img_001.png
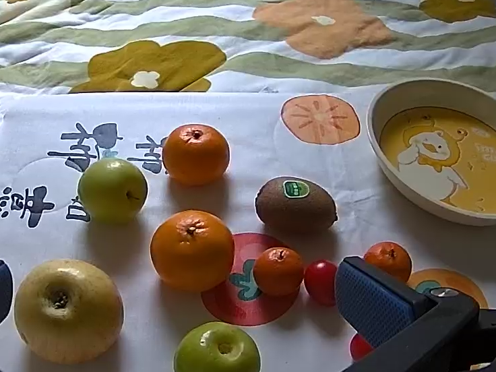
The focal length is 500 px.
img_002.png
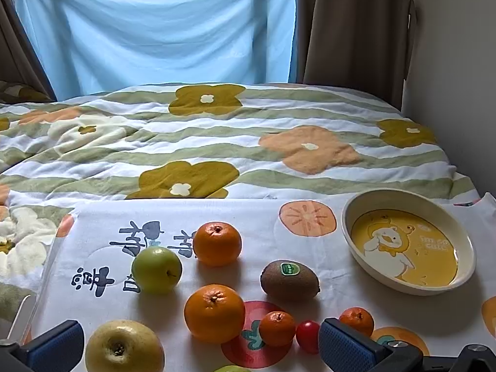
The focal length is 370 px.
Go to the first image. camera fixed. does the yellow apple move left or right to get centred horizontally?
right
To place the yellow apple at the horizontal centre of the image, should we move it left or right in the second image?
right
